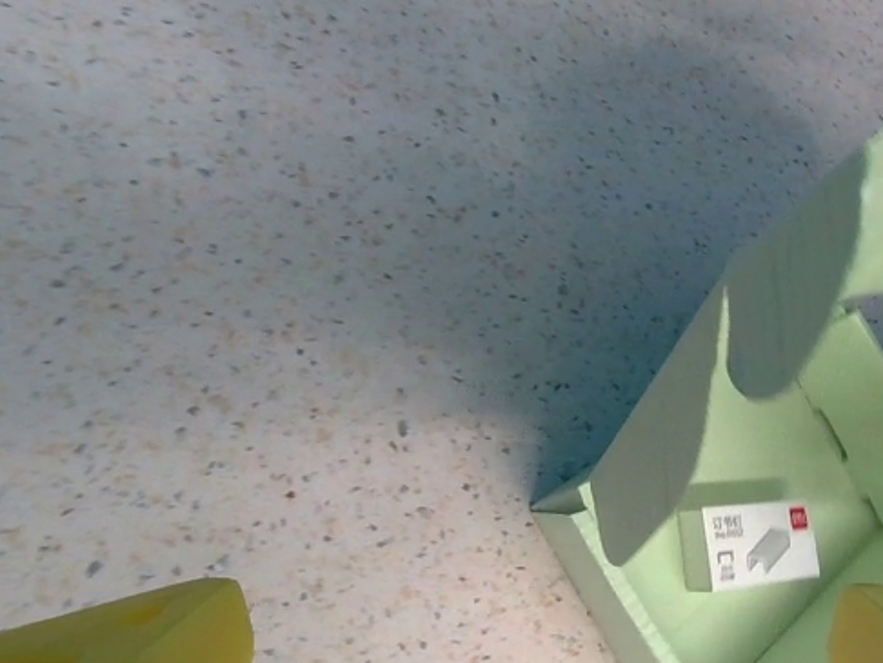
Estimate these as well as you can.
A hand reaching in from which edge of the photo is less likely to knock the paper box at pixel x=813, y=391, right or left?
left
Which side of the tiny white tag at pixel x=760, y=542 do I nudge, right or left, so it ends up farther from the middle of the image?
left
